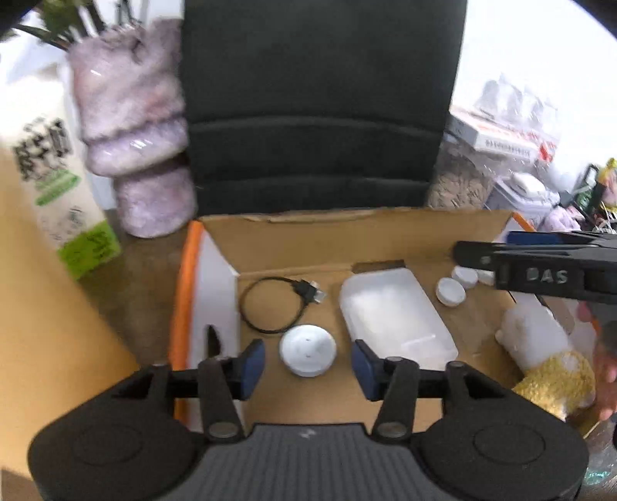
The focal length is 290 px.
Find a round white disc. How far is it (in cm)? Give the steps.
Pixel: (307, 355)
Endpoints: (278, 351), (336, 351)
Apparent size = 336 - 278 = 58 px
True size: about 4.2 cm
Distance from the camera = focal length * true size / apparent size = 290 * 4.2 / 58 = 21.0 cm
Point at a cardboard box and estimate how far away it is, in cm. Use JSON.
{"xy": [347, 231], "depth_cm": 24.0}
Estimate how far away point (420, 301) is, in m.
0.207
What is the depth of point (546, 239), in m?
0.159
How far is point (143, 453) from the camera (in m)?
0.046
